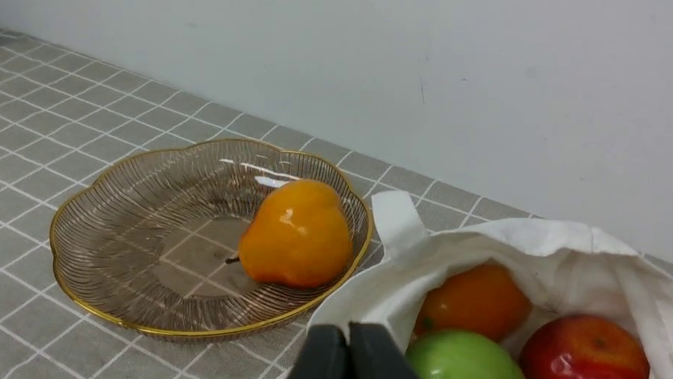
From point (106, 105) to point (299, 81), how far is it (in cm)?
19.7

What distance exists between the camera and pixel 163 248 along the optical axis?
49.3cm

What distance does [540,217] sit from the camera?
1.922ft

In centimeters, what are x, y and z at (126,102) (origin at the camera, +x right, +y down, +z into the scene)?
(-21.4, -8.9, 67.3)

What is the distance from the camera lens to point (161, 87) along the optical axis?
70.9 cm

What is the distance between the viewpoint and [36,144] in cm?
59.0

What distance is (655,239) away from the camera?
0.54 m

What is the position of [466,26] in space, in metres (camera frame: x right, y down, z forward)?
(0.102, -0.129, 0.531)

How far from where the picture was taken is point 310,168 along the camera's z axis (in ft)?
1.80

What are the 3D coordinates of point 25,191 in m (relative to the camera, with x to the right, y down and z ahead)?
(-0.253, 0.001, 0.533)

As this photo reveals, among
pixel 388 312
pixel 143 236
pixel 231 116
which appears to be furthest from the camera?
pixel 231 116

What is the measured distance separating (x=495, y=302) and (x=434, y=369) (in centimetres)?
5.8

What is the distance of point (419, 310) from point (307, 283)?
0.319 ft

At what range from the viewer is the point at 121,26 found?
74.1 centimetres

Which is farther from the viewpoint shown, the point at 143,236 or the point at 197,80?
the point at 197,80

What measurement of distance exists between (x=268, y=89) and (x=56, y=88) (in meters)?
0.22

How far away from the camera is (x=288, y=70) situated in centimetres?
64.8

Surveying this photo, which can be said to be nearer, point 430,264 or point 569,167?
point 430,264

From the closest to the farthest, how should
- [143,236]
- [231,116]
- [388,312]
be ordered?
[388,312] → [143,236] → [231,116]

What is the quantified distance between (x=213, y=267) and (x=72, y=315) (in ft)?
0.33

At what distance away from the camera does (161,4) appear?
2.270ft

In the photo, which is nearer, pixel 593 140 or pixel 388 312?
pixel 388 312

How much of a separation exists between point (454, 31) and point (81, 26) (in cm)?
46.6
